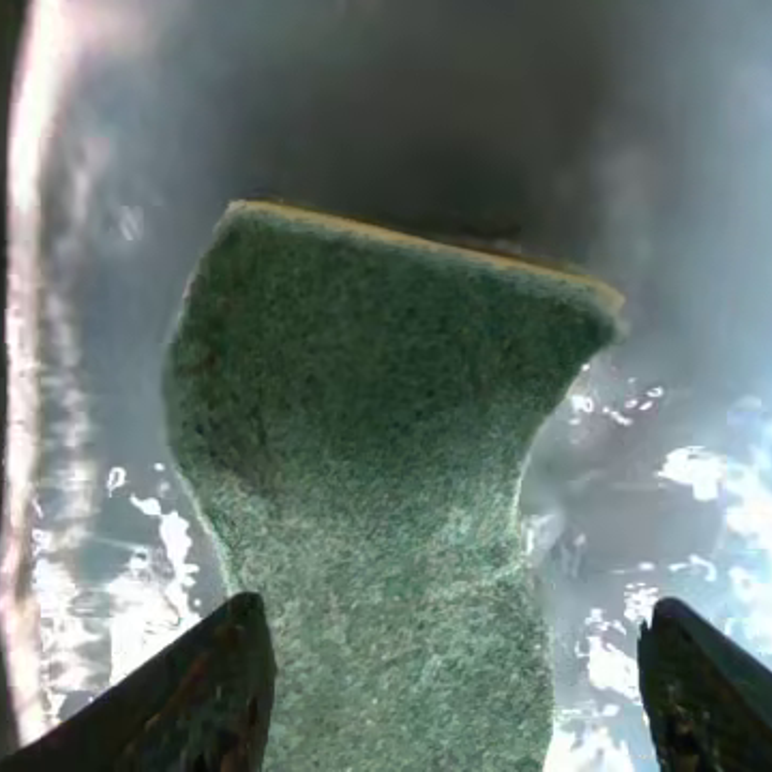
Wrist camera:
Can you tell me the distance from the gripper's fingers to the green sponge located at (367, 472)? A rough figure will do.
About 0.04 meters
